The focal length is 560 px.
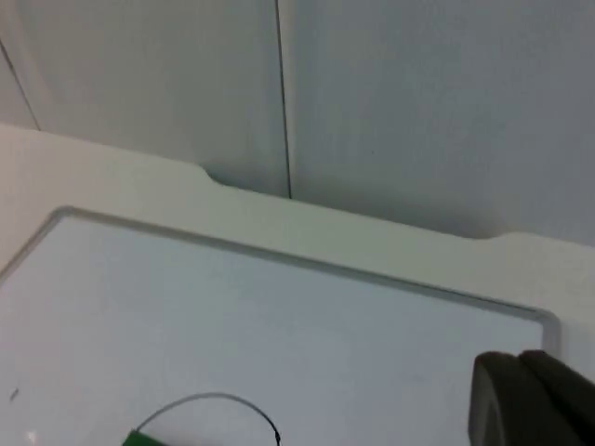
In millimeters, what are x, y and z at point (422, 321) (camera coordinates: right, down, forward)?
(123, 81, 556)

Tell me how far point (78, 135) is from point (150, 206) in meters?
0.196

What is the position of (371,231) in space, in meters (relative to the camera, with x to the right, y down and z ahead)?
(0.086, -0.008, 0.651)

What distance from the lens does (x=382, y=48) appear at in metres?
0.532

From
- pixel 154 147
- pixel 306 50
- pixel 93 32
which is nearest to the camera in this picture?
pixel 306 50

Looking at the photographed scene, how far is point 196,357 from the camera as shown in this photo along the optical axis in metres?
0.544

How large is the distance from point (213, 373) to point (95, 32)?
1.334 ft

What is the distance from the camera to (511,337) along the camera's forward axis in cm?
53.8

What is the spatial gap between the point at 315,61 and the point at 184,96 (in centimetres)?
18.4

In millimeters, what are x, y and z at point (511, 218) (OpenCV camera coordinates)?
(240, -23, 637)

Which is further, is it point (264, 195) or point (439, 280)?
point (264, 195)

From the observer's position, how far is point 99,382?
20.99 inches

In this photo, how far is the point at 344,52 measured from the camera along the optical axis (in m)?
0.549

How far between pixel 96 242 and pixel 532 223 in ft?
1.624

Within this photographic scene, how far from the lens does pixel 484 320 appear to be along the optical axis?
553 mm

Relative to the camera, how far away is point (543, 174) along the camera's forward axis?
577 mm

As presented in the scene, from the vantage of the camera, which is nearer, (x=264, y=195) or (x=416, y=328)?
(x=416, y=328)

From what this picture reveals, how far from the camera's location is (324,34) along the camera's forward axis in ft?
1.777

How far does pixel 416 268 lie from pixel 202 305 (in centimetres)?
23.2

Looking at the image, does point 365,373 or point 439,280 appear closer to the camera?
point 365,373

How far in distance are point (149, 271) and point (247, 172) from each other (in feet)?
0.643

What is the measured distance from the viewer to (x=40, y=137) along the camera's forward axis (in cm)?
81.7

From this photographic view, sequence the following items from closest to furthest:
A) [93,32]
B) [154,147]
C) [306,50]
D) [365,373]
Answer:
[365,373], [306,50], [93,32], [154,147]
